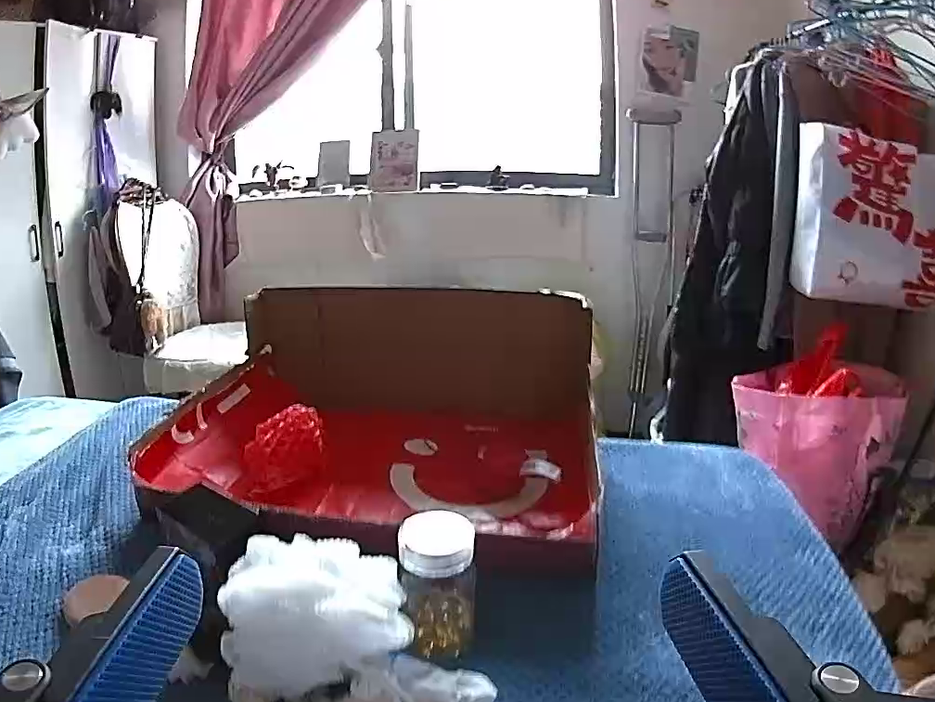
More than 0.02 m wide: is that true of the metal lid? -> Yep.
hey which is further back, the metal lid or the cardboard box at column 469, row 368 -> The cardboard box.
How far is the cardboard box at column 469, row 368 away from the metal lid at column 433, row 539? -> 0.321 m.
